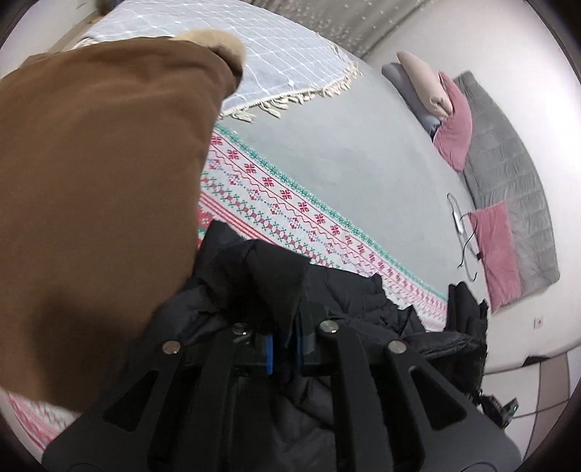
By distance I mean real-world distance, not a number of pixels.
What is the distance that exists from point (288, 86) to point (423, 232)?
46.6 centimetres

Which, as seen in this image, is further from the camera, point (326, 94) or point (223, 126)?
point (326, 94)

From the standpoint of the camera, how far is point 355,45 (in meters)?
1.66

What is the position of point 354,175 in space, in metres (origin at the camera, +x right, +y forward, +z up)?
(0.133, 0.379, 0.095)

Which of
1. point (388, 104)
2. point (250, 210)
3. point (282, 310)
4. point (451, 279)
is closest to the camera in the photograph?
point (282, 310)

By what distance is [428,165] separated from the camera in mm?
762

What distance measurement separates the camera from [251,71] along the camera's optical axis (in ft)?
1.12

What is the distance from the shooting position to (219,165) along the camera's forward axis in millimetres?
237

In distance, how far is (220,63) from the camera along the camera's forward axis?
0.498 ft

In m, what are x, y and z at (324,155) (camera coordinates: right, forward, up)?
(0.073, 0.351, 0.120)

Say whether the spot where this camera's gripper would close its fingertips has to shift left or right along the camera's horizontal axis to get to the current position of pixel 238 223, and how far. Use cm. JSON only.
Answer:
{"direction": "left", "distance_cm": 4.4}

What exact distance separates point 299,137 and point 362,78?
28.75 inches

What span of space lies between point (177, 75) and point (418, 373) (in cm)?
21.7

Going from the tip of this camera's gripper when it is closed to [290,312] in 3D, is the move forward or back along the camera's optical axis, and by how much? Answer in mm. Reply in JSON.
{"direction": "back", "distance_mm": 47}

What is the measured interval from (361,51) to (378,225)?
2468mm

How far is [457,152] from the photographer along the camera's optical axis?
111.7 cm

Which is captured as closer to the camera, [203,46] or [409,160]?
[203,46]

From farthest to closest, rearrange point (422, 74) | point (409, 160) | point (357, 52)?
1. point (357, 52)
2. point (422, 74)
3. point (409, 160)

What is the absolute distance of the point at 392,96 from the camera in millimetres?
941

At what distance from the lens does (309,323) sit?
8.0 centimetres

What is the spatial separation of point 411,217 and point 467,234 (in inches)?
28.85

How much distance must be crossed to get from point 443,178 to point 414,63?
89.5 cm

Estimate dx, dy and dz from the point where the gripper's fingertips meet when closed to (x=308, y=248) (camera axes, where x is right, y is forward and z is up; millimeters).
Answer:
(32, 130, 10)

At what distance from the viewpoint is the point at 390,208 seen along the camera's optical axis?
409 mm

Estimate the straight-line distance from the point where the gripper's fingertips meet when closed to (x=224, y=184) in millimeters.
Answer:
144

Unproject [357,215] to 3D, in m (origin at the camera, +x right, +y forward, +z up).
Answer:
(0.121, 0.337, 0.019)

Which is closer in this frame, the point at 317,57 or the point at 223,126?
the point at 223,126
